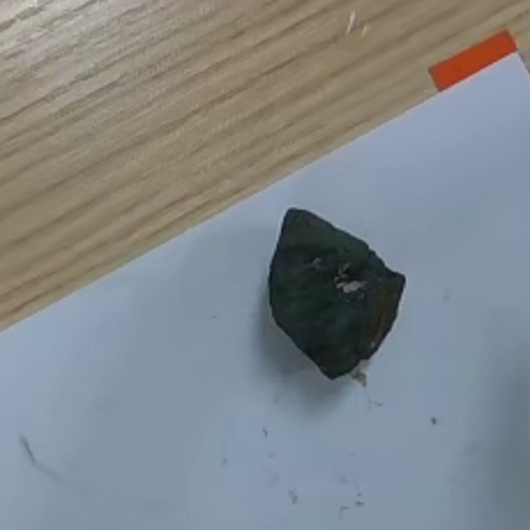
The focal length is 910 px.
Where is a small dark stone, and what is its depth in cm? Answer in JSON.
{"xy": [330, 291], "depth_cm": 14.8}
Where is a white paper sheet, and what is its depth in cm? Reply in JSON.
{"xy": [125, 510], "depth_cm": 15.5}
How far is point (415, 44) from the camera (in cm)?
17.7
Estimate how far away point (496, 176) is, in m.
0.174
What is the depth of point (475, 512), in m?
0.163
